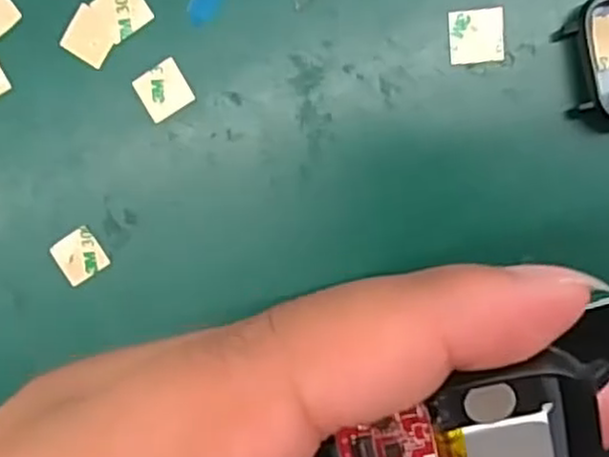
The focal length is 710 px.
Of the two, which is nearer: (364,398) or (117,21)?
(364,398)

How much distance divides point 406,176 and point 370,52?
3.9cm

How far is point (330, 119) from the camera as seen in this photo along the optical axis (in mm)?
219

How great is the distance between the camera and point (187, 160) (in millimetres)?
223

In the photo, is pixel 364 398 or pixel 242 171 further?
pixel 242 171

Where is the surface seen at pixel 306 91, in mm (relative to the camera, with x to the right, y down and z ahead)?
(0, -42, 219)

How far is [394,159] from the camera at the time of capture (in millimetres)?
219

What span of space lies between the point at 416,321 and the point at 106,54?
0.540ft

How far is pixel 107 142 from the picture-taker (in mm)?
224

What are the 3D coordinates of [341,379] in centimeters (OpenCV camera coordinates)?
(0.5, 1.9, 9.1)

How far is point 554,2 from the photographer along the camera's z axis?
0.21 m

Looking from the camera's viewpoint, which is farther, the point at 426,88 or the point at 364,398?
the point at 426,88

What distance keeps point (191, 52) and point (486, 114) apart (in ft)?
0.30

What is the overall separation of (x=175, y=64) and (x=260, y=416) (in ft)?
0.52

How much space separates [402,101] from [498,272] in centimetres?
12.6

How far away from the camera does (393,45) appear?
0.707ft

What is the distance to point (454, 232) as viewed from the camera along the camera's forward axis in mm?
220

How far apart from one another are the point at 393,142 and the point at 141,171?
0.08m

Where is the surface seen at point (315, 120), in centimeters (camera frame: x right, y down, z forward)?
(0.3, -3.3, 21.9)

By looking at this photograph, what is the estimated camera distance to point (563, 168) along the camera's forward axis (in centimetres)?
21.7

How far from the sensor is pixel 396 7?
214 mm
